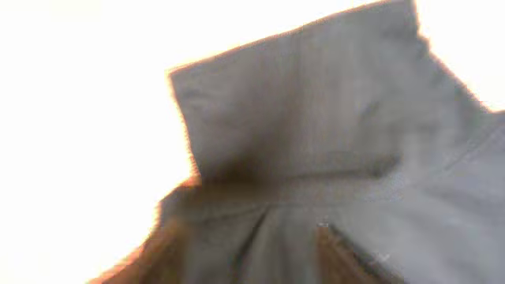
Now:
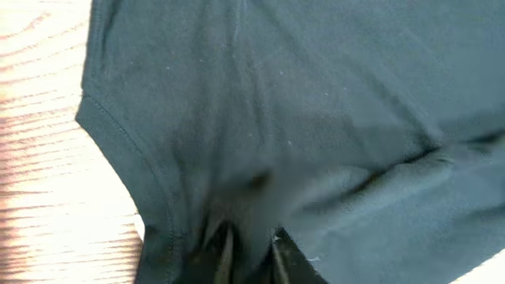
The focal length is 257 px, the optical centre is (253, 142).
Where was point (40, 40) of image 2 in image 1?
out of view
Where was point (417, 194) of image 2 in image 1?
out of view
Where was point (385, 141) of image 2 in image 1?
out of view
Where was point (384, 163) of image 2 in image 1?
out of view
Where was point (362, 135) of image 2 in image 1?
out of view
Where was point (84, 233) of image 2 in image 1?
out of view
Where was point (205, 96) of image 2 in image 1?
out of view
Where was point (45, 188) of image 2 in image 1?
out of view
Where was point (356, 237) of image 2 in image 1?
out of view
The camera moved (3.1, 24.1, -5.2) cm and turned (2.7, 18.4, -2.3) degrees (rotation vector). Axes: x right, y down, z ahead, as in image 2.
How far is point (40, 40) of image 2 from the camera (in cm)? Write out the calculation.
Same point in image 1: out of view, so can't triangulate
Depth by eye ~ 17.9 cm
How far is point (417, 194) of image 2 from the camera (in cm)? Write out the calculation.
Same point in image 1: out of view, so can't triangulate
Depth by eye ~ 19.6 cm
